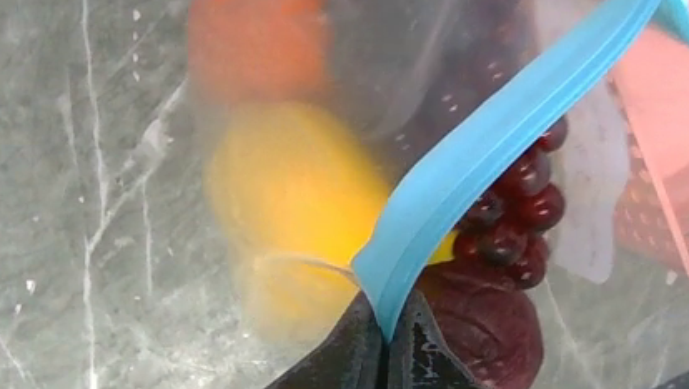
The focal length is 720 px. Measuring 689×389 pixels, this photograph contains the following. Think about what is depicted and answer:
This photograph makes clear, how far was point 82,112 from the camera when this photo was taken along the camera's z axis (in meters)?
0.37

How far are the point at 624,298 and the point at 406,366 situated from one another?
40.8cm

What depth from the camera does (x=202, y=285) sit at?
1.294 feet

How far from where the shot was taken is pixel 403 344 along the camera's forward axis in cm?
10.7

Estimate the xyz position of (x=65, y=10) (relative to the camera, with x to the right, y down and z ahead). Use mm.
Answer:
(-132, -88, 364)

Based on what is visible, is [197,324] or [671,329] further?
[671,329]

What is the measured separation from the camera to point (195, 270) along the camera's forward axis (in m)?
0.39

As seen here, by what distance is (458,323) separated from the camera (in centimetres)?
23.8

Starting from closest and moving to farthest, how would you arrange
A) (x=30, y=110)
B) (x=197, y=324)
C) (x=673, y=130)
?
(x=30, y=110), (x=197, y=324), (x=673, y=130)

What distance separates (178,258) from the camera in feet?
1.28

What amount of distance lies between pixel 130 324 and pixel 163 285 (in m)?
0.03

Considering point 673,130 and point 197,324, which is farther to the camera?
point 673,130

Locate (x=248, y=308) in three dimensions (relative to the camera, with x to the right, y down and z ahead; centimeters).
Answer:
(-5.1, 6.3, 40.2)

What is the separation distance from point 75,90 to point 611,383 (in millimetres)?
372

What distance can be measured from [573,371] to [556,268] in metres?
0.07

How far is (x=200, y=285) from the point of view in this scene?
394 millimetres

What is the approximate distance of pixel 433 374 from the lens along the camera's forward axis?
94mm

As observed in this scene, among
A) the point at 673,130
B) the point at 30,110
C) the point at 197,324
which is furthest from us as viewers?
the point at 673,130

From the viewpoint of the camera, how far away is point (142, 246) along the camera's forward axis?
15.15 inches

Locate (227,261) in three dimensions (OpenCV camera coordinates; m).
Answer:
(-0.062, 0.037, 0.396)

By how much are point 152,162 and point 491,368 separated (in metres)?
0.22

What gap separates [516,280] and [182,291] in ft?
0.68
